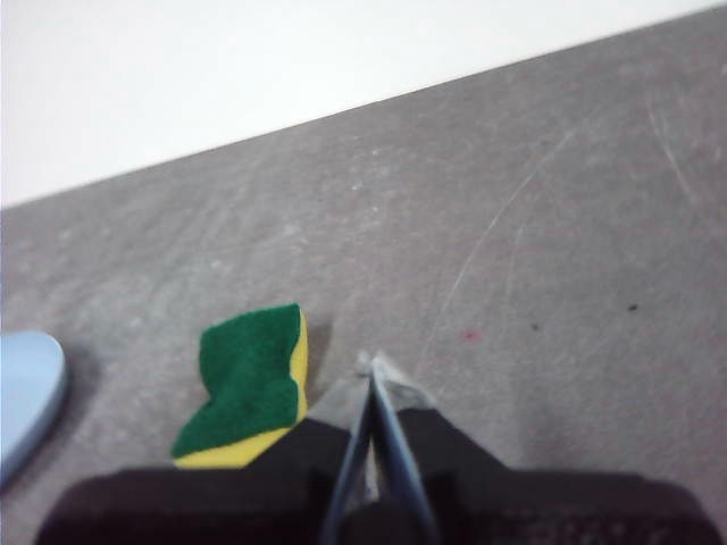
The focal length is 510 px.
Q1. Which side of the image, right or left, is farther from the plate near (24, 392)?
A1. right

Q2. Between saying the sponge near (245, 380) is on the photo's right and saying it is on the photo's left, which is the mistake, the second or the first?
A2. the first

